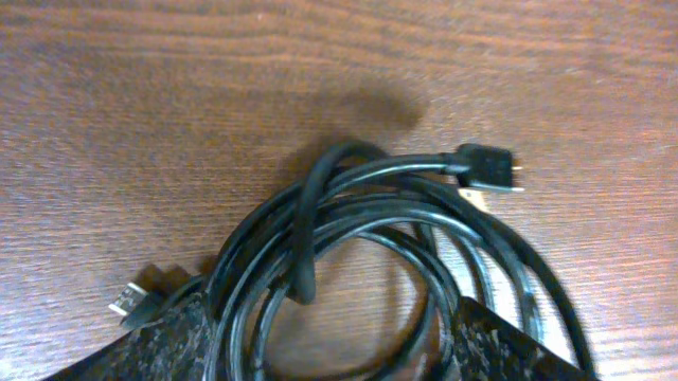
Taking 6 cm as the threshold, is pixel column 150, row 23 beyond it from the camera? yes
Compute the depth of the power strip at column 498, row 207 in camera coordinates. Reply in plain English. I can't spot any power strip.
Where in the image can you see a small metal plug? column 127, row 300
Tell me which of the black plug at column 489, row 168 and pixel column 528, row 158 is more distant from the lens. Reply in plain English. Pixel column 528, row 158 is farther.
